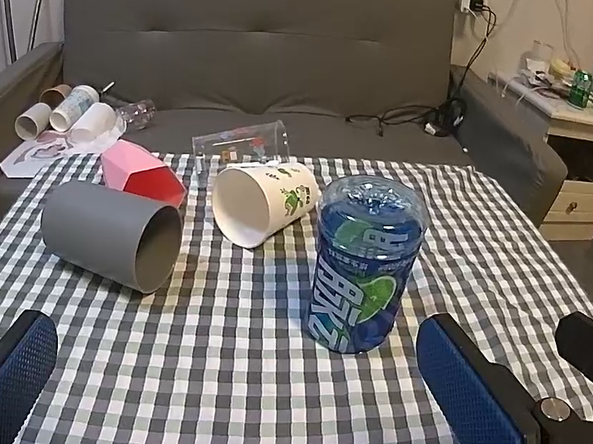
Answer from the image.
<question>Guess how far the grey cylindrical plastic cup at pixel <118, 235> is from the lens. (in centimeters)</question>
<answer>Somewhere near 30.9 cm.</answer>
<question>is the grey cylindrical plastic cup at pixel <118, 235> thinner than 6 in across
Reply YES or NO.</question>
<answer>YES</answer>
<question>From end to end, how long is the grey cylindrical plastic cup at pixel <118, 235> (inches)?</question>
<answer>It's about 4.7 in long.</answer>
